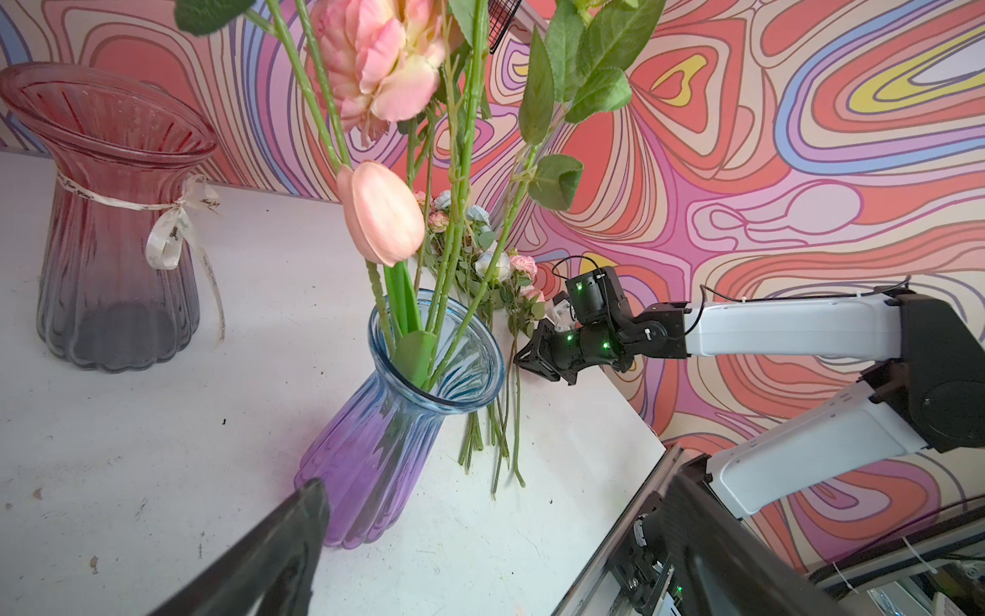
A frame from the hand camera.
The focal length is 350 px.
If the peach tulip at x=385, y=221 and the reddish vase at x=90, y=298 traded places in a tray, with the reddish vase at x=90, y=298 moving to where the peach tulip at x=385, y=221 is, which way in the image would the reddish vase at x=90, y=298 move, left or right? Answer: right
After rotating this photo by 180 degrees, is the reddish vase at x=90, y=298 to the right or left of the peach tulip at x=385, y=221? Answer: right
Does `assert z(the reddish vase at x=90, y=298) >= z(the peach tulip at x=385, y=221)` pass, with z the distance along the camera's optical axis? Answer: yes
